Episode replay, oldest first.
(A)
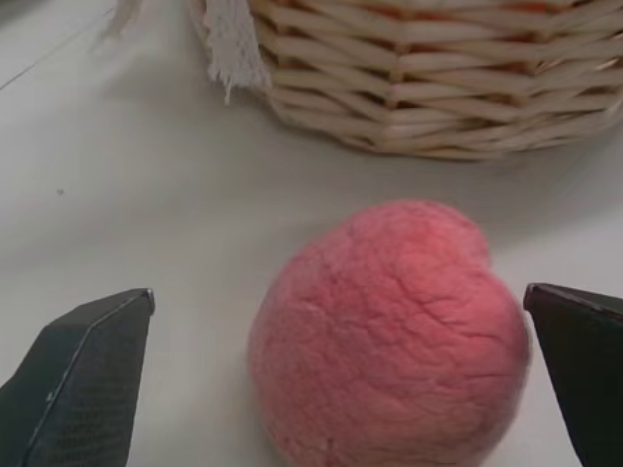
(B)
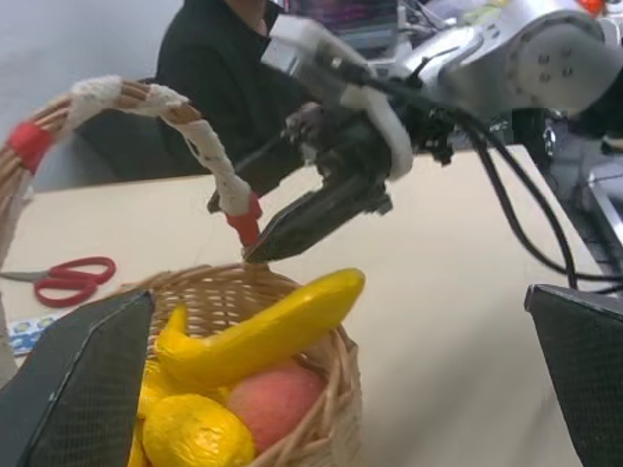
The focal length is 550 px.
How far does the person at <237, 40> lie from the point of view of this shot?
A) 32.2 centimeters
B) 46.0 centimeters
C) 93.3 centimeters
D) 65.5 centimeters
C)

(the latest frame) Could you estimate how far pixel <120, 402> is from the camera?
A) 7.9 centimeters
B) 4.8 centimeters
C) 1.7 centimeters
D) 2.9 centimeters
A)

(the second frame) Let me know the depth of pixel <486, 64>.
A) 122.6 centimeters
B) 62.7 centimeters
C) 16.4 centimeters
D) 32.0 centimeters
D)

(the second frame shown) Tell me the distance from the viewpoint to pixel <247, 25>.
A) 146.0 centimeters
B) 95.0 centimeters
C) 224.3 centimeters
B)

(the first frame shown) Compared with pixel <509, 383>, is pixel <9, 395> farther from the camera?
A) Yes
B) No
B)

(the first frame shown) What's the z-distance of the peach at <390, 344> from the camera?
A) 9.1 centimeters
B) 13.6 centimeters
A)

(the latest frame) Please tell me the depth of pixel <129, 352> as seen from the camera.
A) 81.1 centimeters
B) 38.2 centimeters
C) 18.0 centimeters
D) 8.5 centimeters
D)

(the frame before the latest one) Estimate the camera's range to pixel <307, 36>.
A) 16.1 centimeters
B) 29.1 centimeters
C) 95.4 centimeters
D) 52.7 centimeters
A)

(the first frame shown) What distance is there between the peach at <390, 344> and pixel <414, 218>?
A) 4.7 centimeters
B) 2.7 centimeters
B)

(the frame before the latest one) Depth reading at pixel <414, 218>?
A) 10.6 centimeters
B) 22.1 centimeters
A)

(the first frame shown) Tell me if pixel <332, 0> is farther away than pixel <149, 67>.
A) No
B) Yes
A)

